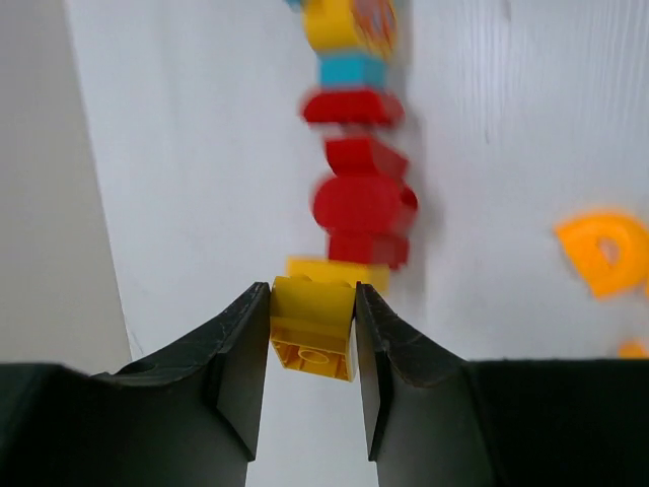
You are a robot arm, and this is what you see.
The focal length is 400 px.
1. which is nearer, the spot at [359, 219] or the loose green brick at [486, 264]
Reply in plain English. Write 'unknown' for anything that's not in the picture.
unknown
